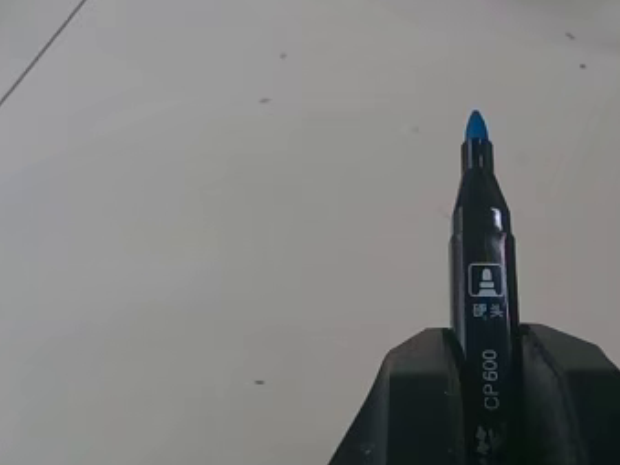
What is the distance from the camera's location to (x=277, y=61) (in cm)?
29.3

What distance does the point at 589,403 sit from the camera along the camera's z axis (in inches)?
2.64

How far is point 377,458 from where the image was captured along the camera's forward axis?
0.220 feet

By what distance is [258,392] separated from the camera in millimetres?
199

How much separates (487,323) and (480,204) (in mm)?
20

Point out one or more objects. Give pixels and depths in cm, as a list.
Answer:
- marker (481, 264): 9.5 cm

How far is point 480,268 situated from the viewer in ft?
0.310

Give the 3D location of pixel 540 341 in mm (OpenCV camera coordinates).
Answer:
(27, 13, 83)

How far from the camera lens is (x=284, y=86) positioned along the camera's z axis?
282 millimetres

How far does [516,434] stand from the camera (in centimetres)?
7.9

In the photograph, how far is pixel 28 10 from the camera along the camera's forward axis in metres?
0.343

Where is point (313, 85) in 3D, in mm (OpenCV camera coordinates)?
(2, -55, 280)
